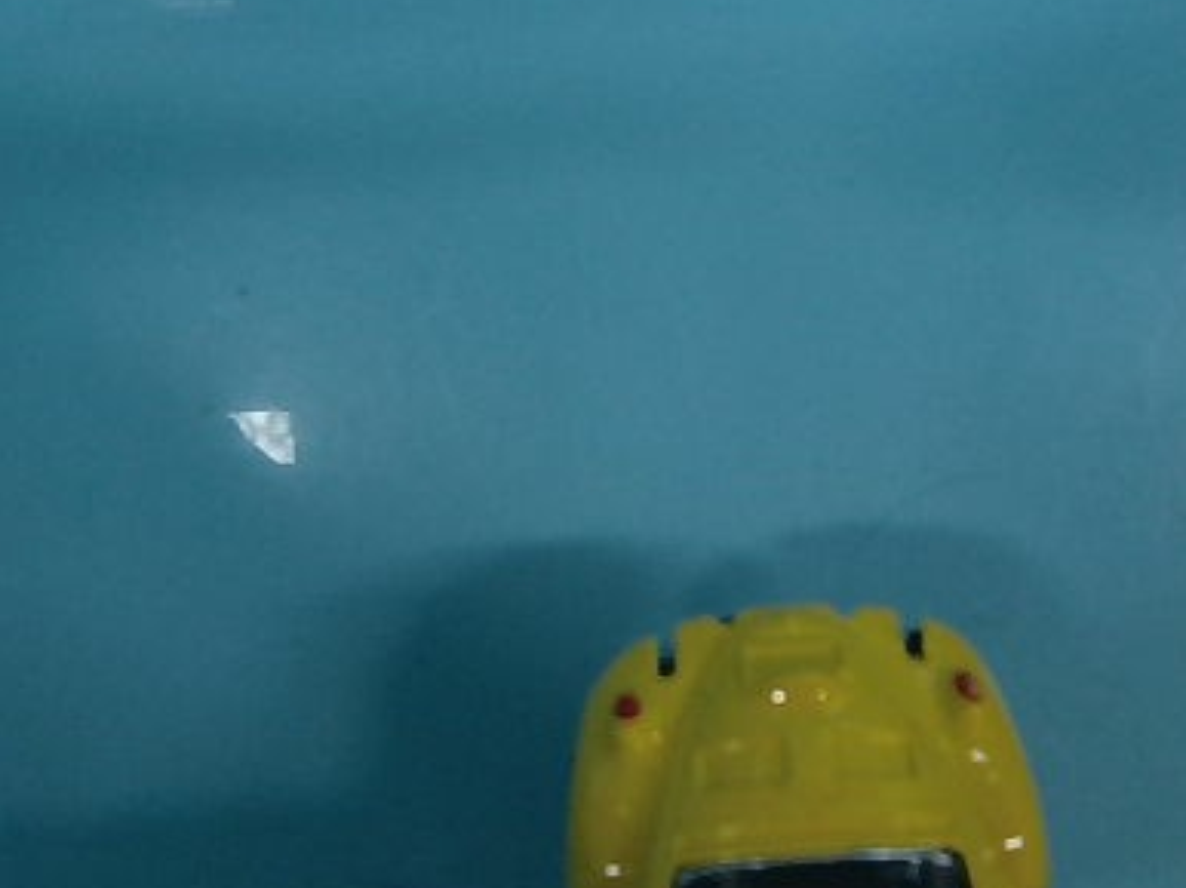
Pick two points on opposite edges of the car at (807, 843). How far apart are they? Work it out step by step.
Physical span ≈ 4.6 cm
Edge pixels: (569, 843), (1046, 843)
Apparent span = 1046 - 569 = 477 px
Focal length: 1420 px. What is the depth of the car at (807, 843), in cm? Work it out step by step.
Depth = focal length × physical span / apparent span = 1420 × 4.6 / 477 = 13.7 cm
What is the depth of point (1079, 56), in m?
0.178
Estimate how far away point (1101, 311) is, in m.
0.180
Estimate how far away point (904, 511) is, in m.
0.180
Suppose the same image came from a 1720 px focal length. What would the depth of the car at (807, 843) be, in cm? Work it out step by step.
Depth = focal length × physical span / apparent span = 1720 × 4.6 / 477 = 16.6 cm
